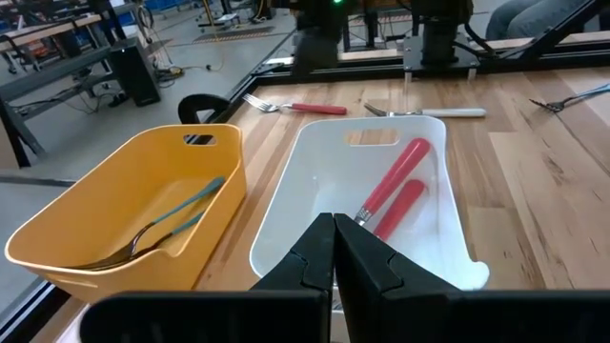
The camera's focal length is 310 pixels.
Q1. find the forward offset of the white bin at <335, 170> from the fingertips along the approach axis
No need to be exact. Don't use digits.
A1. twenty-three centimetres

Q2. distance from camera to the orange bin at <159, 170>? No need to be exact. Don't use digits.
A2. thirty-nine centimetres

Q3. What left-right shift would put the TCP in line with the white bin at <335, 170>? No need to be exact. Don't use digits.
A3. two centimetres to the right

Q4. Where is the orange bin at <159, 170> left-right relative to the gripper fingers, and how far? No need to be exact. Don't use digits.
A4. twenty centimetres to the left

